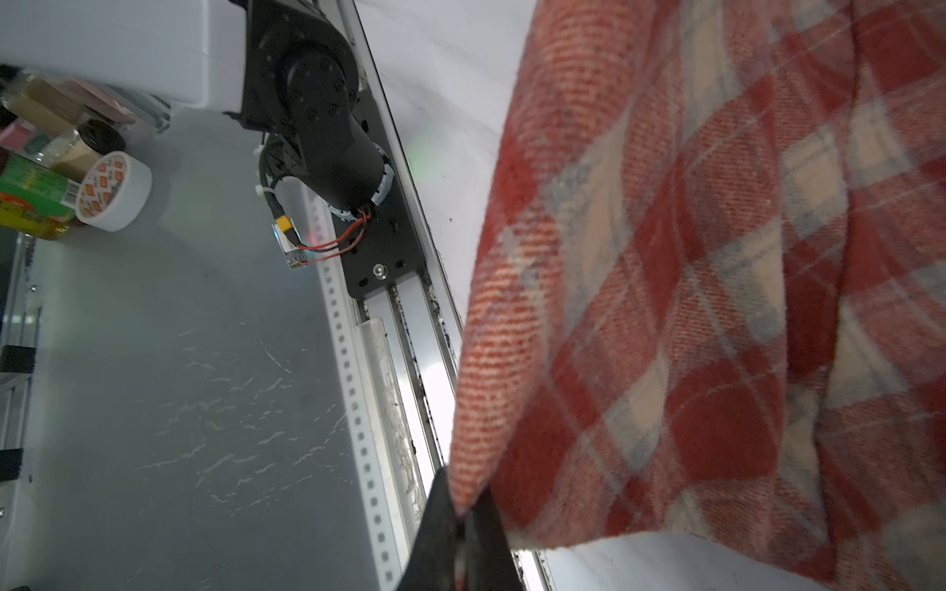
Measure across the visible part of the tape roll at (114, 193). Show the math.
True span ~ 9.3 cm
Edge pixels: (93, 226), (134, 157)
Span in pixels = sqrt((134 - 93)**2 + (226 - 157)**2) = 80 px
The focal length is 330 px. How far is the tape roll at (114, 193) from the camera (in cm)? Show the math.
Distance = focal length * true span / span in pixels = 330 * 9.3 / 80 = 38.4 cm
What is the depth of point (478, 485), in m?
0.072
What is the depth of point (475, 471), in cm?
7.1
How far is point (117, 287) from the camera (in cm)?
38.8
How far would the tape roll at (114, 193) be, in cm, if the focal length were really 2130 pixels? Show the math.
Distance = focal length * true span / span in pixels = 2130 * 9.3 / 80 = 247.6 cm
